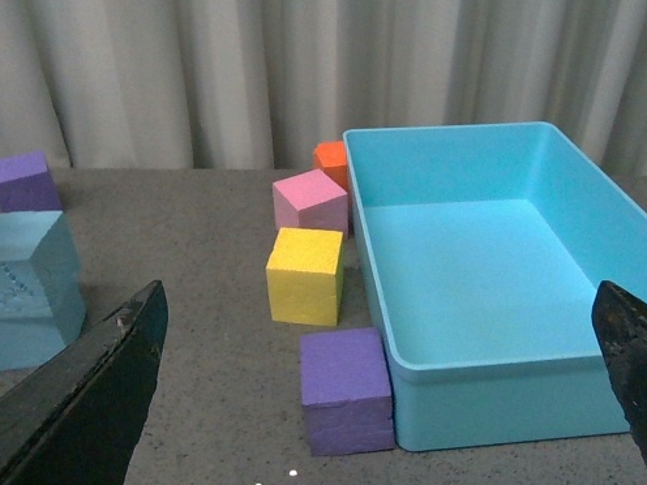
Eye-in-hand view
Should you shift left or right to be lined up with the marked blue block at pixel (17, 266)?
left
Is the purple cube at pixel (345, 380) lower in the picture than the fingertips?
yep
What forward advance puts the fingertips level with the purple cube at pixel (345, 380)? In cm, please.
~15.3 centimeters
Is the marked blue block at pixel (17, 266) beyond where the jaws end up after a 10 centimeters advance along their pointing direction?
yep
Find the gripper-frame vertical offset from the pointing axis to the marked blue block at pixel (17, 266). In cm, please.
down 17.3 centimeters
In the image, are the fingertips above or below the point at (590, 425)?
above
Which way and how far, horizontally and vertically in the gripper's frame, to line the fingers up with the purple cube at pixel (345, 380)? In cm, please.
right 0.3 centimeters, then down 21.6 centimeters
